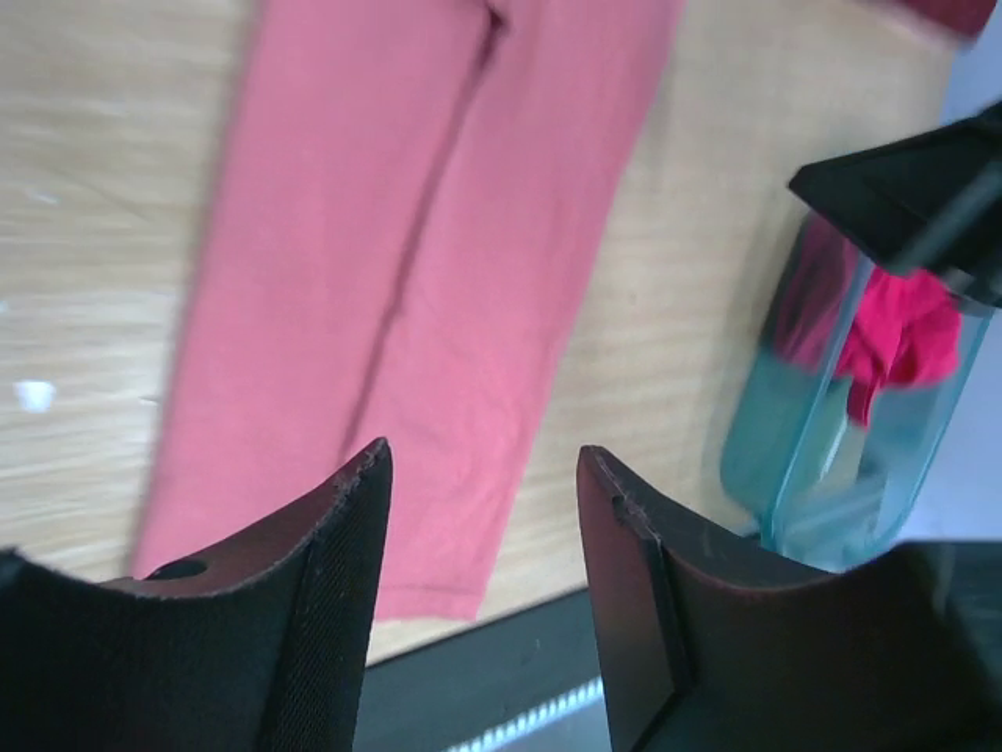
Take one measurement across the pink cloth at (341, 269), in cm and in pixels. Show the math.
Actual size ≈ 23.5 cm
Endpoints: (209, 233), (569, 332)
Size in pixels = sqrt((569 - 209)^2 + (332 - 233)^2) = 373 px
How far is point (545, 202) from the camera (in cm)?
39.6
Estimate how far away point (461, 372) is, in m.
0.399
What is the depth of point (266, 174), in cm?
30.8
